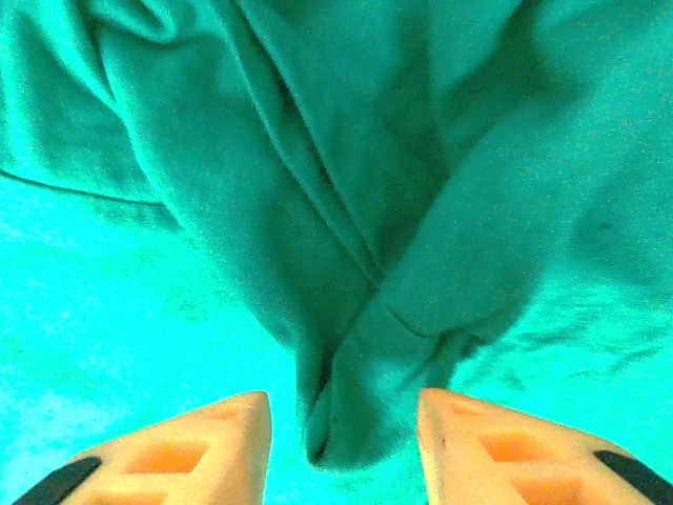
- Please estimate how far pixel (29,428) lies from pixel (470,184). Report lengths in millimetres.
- ~197mm
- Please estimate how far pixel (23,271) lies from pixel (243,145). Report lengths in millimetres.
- ~99mm
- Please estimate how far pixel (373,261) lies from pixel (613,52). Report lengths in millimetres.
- ~77mm
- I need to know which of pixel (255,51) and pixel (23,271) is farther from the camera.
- Pixel (23,271)
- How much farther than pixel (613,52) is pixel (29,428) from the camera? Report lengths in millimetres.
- ~75mm
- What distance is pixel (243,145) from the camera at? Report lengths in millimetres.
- ~112mm
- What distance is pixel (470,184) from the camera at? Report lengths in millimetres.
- ~106mm
